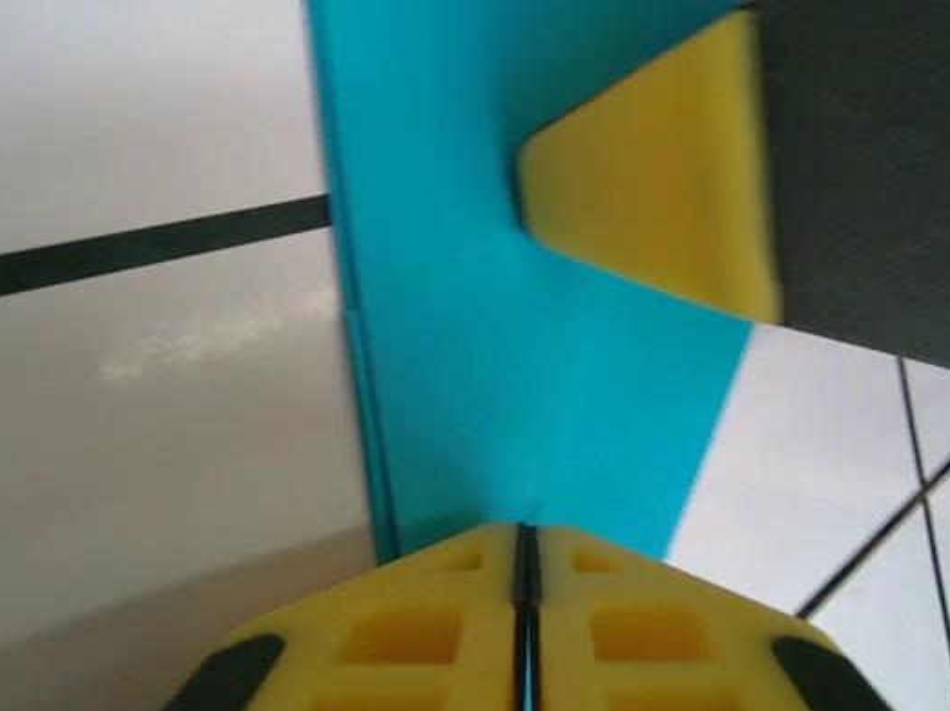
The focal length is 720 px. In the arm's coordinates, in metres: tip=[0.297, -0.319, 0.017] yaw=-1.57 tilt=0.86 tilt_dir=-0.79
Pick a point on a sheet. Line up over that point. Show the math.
Sheet: pixel (485, 128)
Going straight down, the gripper lands at: (483, 544)
Gap right in the image ≈ -0.001 m
Gap up in the image ≈ 0.060 m
Image right, in the arm's axes = (cos(yaw), sin(yaw)) = (cos(-1.57), sin(-1.57)) = (0.001, -1.000)
Image up, in the arm's axes = (-sin(yaw), cos(yaw)) = (1.000, 0.001)
Move = gap right * image right + gap up * image up = -0.001 * (0.001, -1.000) + 0.060 * (1.000, 0.001) = (0.060, 0.001) m
Goal = tip + move = (0.297, -0.319) + (0.060, 0.001) = (0.357, -0.318) m
Distance to move = sqrt(0.060^2 + 0.001^2) = 0.060 m
Lined up to begin with (within 0.02 m)? 0.060 >= 0.02, so no
